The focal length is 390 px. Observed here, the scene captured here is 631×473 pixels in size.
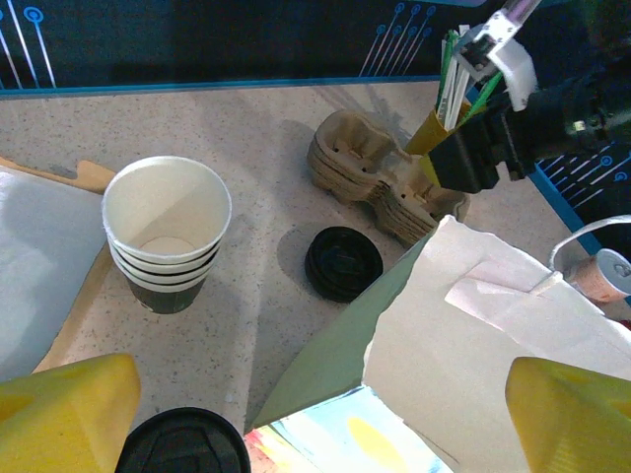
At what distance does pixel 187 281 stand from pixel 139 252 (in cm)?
5.9

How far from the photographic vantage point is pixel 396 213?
0.469 metres

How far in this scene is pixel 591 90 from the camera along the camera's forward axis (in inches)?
10.82

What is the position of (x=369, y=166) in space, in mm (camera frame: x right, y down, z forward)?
(73, -95, 521)

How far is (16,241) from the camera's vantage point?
368 millimetres

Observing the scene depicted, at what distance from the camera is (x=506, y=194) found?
2.212ft

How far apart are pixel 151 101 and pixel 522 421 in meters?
0.567

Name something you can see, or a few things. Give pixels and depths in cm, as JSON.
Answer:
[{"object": "carriers", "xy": [370, 172], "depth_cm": 49.8}, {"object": "yellow holder", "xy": [434, 133], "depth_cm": 53.4}]

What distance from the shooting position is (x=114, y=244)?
0.264 meters

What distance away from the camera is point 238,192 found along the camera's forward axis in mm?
495

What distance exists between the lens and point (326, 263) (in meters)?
0.446

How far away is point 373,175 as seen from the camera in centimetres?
46.7

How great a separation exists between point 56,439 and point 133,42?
0.554 meters

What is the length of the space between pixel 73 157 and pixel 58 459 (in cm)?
46.8

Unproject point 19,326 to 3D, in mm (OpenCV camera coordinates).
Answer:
(-260, 80, 334)

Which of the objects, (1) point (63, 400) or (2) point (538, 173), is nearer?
(1) point (63, 400)

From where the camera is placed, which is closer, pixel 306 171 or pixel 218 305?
pixel 218 305

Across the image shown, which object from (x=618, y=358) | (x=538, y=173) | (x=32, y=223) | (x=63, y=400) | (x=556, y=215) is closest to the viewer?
(x=63, y=400)
